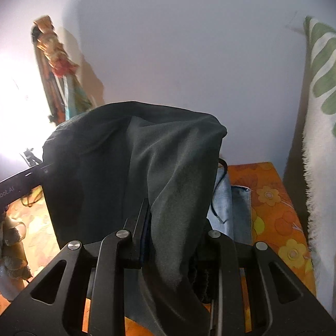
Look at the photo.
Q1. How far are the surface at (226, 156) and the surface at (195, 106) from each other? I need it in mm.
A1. 161

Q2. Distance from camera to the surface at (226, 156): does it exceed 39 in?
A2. nope

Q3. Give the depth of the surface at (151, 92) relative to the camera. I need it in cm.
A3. 33.6

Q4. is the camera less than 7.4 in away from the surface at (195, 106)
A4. nope

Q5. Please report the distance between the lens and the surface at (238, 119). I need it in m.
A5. 0.348

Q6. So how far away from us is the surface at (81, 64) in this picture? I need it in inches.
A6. 11.4

